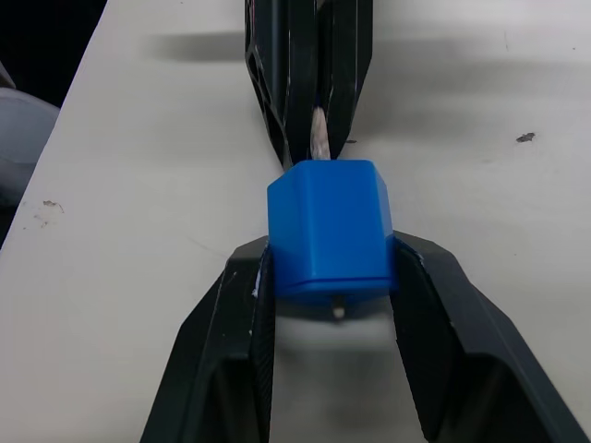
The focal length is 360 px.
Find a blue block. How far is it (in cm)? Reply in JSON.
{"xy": [331, 235], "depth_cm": 7.9}
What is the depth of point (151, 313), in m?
0.096
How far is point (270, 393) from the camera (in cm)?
7.5
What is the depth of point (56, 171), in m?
0.117
